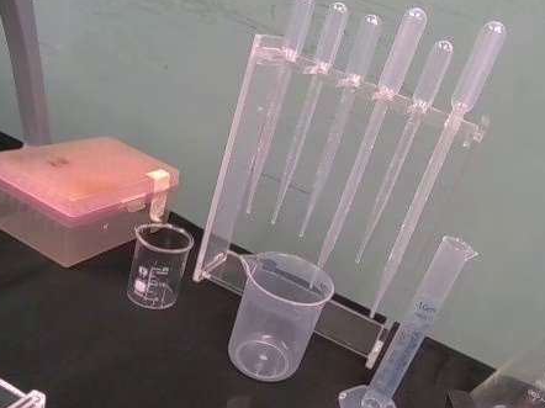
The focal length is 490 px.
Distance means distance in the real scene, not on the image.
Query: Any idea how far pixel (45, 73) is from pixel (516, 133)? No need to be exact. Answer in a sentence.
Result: The distance is about 72 cm.
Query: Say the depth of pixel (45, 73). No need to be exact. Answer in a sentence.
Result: I'd estimate 84 cm.
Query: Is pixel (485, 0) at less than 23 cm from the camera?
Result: no
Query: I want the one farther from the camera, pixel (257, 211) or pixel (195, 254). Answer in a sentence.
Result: Pixel (257, 211) sits farther back.
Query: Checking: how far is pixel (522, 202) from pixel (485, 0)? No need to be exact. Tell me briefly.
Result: Looks like 24 cm.
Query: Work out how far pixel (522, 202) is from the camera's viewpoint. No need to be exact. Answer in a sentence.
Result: The depth is 57 cm.
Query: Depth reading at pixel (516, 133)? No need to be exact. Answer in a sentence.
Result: It's about 56 cm away.
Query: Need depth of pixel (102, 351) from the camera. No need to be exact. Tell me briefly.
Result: 30 cm or so.
